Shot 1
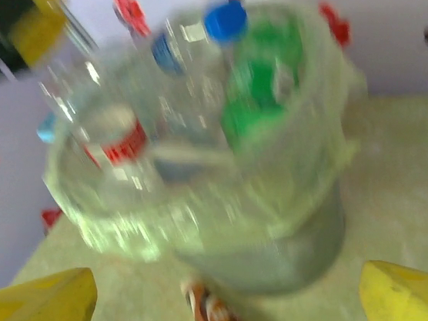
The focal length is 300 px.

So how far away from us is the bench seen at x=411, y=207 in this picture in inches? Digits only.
15.2
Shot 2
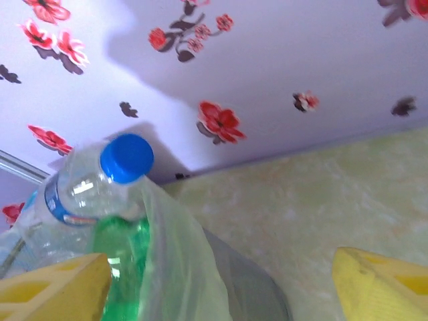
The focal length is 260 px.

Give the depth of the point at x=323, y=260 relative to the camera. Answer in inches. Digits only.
14.5
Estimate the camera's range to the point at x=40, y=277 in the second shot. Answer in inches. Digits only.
2.9
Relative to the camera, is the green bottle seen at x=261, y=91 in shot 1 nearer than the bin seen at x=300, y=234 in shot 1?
yep
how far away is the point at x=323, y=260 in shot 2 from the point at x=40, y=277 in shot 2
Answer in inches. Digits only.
14.8
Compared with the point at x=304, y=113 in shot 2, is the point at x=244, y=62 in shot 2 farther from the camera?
nope
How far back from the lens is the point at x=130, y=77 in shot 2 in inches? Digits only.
16.8
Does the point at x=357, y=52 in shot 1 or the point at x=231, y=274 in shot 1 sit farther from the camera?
point at x=357, y=52 in shot 1
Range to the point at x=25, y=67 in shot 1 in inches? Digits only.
9.6
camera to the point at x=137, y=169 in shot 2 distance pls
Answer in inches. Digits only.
6.5
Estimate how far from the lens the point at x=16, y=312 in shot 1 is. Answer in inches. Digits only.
2.7
